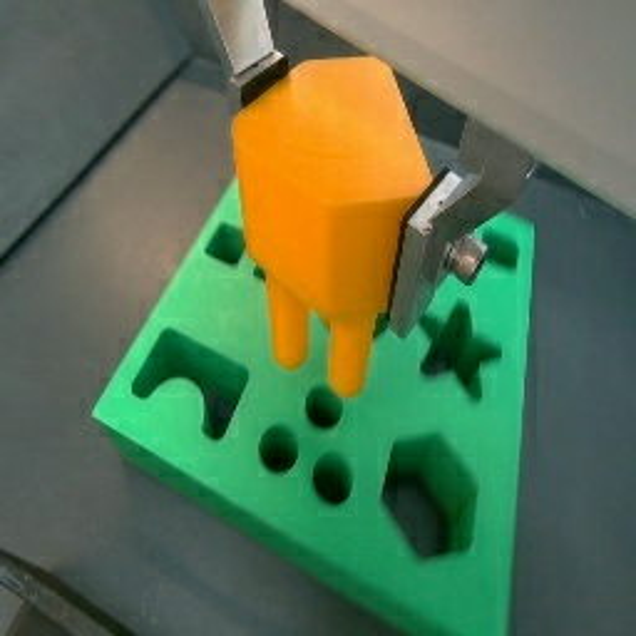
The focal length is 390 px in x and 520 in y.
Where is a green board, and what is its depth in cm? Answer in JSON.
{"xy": [398, 495], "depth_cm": 25.4}
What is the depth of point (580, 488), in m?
0.26
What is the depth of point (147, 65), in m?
0.44
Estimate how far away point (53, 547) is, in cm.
23.3
